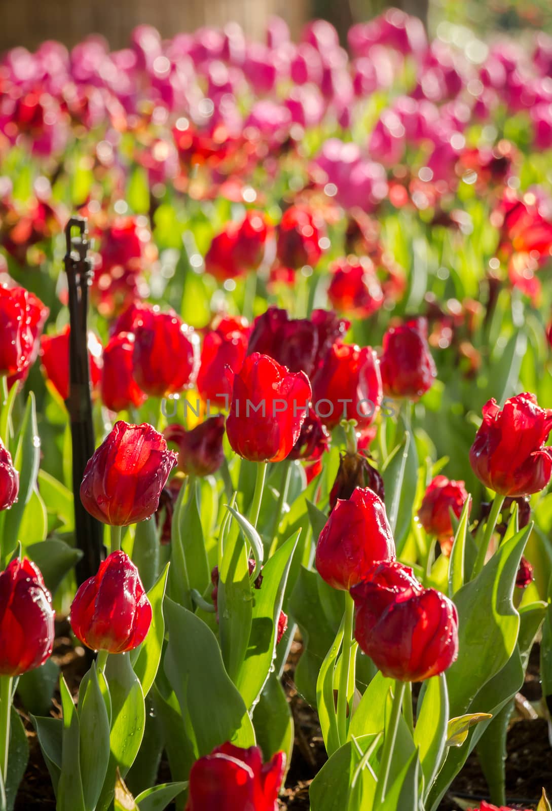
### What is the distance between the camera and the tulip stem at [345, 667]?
roughly 35.9 in

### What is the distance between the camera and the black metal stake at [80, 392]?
roughly 43.5 in

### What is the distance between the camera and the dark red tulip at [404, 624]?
roughly 30.0 in

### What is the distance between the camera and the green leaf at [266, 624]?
roughly 37.8 in

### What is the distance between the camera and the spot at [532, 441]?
roughly 35.5 in

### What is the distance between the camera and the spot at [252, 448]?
roughly 35.7 in

